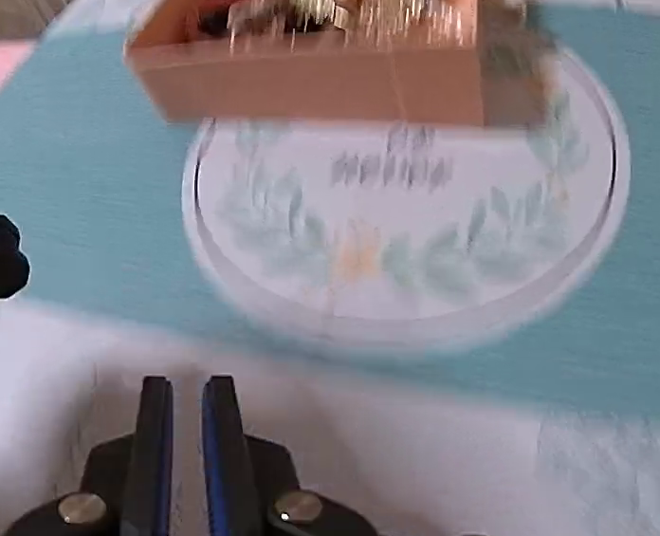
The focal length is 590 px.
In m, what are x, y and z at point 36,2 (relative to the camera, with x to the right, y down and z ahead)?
(-0.746, -0.714, 1.276)

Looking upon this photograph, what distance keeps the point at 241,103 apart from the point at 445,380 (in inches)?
6.42

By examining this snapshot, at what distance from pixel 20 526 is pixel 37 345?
183 mm

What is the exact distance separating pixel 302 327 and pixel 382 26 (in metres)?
0.169

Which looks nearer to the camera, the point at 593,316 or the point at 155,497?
the point at 155,497

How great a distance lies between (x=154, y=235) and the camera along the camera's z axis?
252 millimetres

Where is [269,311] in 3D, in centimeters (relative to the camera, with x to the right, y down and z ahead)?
(-2.2, 1.6, 21.6)

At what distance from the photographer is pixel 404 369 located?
19.3 centimetres

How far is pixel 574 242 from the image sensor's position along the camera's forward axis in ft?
0.672

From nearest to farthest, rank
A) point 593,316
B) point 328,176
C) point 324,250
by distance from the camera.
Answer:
point 593,316 → point 324,250 → point 328,176

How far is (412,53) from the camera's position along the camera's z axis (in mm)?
220

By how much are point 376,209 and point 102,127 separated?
7.06 inches

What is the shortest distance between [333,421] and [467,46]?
0.145 meters

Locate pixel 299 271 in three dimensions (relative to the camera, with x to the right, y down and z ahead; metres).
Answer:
(-0.012, 0.001, 0.224)

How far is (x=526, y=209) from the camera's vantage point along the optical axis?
0.716 ft

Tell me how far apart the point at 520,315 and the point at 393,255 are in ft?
0.177

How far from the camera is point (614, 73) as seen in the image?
0.248 m

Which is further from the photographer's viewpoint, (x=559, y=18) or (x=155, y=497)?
(x=559, y=18)

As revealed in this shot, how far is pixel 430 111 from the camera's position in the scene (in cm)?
24.4

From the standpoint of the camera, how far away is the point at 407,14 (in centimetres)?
29.0

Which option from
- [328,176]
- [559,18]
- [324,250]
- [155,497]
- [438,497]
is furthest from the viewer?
[559,18]

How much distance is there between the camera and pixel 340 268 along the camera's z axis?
0.726 ft

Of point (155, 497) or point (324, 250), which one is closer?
point (155, 497)
